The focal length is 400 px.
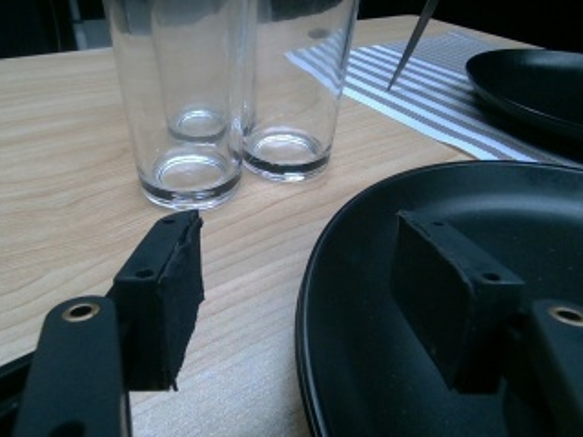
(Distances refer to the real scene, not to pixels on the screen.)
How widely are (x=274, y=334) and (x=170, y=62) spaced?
0.383ft

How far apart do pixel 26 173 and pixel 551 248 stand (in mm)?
273

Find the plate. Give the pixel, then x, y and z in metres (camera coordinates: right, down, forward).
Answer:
(578, 248), at (0.123, 0.013, 0.180)

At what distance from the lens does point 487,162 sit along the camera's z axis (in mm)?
196

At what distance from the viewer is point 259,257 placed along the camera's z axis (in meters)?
0.184

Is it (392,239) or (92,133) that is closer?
(392,239)

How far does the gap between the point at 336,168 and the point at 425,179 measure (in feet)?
0.256

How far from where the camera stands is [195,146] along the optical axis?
18.5cm

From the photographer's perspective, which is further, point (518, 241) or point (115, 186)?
point (115, 186)

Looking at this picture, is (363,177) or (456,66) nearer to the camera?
(363,177)

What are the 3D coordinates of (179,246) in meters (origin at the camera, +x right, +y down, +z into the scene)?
(-0.023, 0.006, 0.081)

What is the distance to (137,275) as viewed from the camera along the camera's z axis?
0.069m

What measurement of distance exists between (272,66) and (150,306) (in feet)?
0.508

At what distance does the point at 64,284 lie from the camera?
0.523 feet

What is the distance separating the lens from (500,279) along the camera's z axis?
0.072 meters

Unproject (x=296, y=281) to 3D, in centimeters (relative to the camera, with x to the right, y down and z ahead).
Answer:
(0.2, 2.8, 17.4)

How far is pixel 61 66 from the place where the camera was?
36.3cm

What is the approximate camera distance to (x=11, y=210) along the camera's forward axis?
193mm
